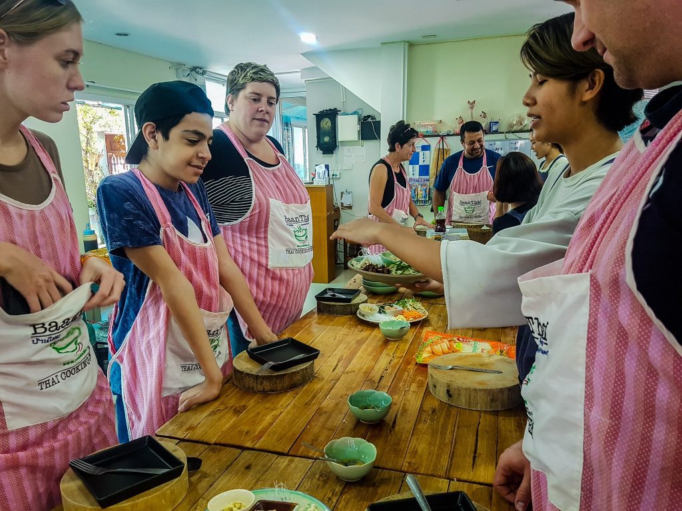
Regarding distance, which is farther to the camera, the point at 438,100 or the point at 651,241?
the point at 438,100

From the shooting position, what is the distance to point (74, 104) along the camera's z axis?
5.29 m

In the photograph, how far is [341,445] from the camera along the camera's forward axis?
1.05 meters

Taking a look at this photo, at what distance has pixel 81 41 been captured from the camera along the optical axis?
1109mm

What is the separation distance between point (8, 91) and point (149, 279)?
2.26 feet

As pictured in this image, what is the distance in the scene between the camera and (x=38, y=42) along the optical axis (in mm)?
1014

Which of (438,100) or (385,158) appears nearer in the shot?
(385,158)

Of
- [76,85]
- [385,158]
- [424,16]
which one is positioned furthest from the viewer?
[424,16]

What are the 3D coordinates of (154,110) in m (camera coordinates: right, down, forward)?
(-0.65, -0.50, 1.54)

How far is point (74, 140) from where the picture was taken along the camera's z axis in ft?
17.5

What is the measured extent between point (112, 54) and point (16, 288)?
19.8 ft

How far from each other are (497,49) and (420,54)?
1.02m

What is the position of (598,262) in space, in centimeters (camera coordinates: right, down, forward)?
(39, 1, 68)

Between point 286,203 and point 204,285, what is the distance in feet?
2.38

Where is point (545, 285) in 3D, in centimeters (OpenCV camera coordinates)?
(37, 5, 80)

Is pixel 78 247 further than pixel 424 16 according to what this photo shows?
No

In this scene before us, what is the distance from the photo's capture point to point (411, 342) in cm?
175

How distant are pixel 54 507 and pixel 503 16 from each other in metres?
5.77

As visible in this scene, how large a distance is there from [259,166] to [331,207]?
4624 mm

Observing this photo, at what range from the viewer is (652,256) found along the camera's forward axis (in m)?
0.53

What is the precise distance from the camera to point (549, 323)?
778 mm

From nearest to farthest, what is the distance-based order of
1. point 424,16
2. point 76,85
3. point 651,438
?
point 651,438
point 76,85
point 424,16

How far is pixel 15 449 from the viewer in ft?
3.46
